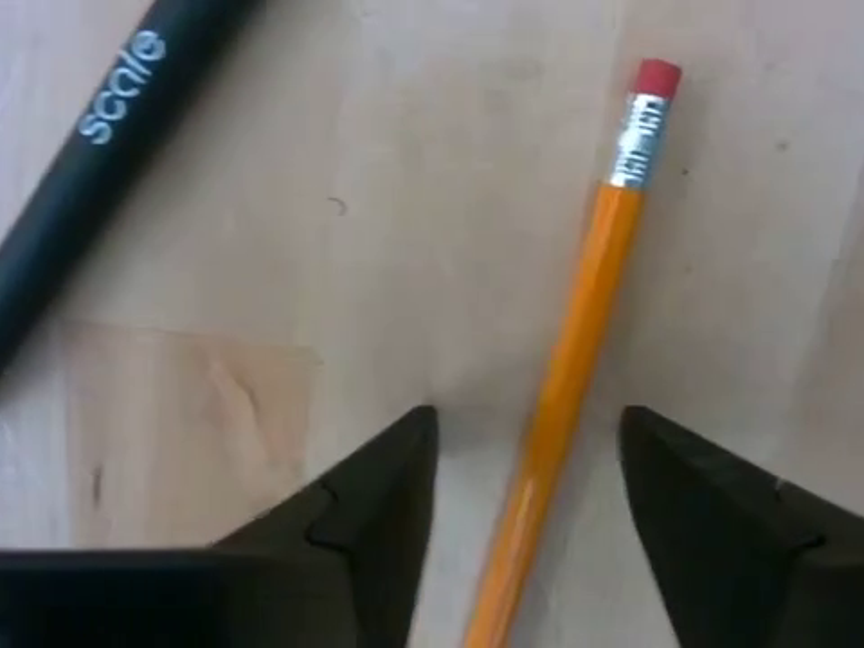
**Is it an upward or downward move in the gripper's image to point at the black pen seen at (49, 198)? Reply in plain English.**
In the wrist camera image, pointing straight at the black pen seen at (49, 198) requires the gripper to move up.

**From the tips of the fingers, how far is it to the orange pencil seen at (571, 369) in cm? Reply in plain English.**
The Euclidean distance from the gripper fingertips to the orange pencil seen at (571, 369) is 1.8 cm.

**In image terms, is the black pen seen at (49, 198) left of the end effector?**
yes

